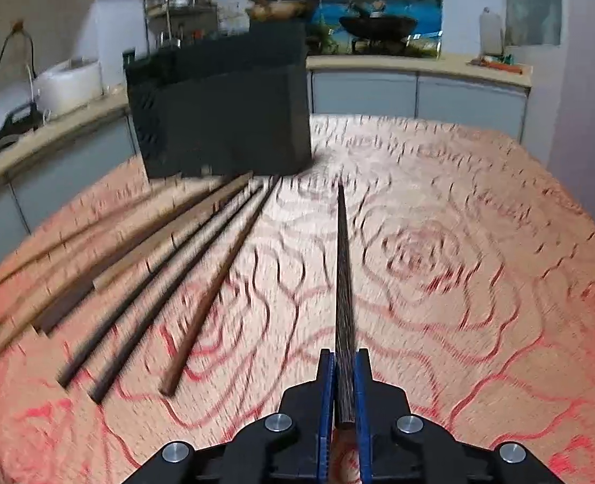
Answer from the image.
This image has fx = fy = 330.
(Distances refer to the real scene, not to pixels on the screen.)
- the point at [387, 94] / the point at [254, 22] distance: 0.707 m
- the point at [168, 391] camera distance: 0.141 m
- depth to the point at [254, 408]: 0.131 m
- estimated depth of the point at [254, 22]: 1.213 m
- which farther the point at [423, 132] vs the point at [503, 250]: the point at [423, 132]
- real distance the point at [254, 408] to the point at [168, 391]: 0.046 m
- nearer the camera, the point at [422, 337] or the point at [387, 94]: the point at [422, 337]
